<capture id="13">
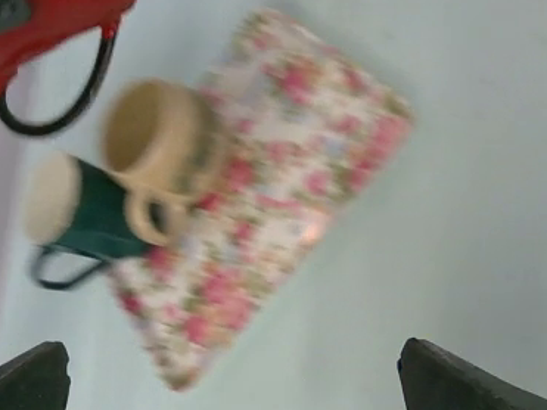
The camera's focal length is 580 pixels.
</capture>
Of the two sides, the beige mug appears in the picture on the left.
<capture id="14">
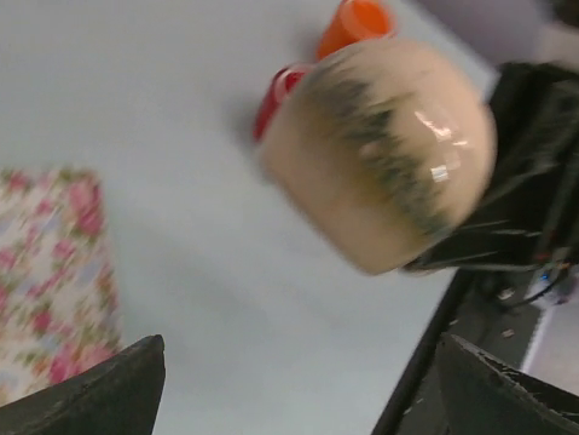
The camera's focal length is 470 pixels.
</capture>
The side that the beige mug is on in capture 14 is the right.
